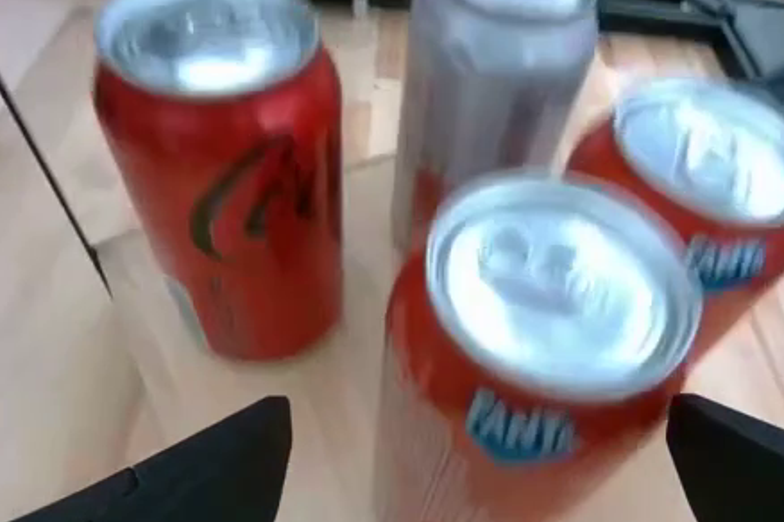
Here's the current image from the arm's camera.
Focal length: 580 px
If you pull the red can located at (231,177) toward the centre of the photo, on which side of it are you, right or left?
right
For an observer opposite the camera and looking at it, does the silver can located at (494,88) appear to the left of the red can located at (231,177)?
yes
